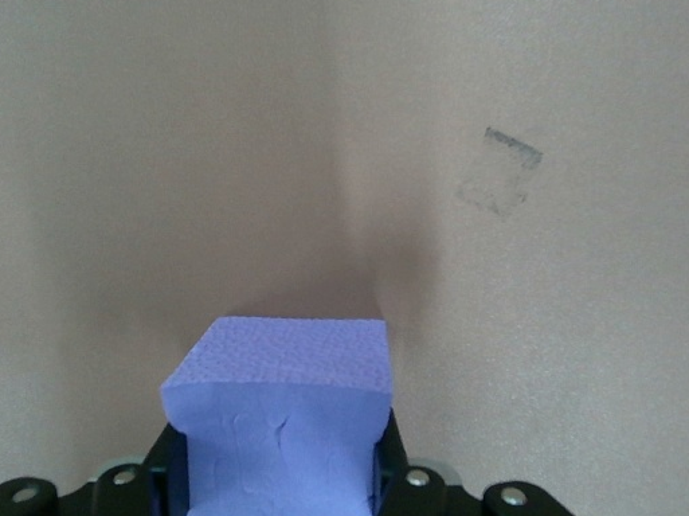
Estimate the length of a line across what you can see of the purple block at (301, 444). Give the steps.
Physical size ≈ 4.9 cm
Edges: (188, 444), (374, 444)
Size in pixels = 374 - 188 = 186 px
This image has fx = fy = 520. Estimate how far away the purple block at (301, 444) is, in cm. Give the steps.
Depth = focal length * physical size / size in pixels = 520 * 4.9 / 186 = 13.7 cm
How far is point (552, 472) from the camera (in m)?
0.183
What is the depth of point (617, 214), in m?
0.167
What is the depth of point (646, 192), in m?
0.164
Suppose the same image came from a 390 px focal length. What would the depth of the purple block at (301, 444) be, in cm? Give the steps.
Depth = focal length * physical size / size in pixels = 390 * 4.9 / 186 = 10.3 cm
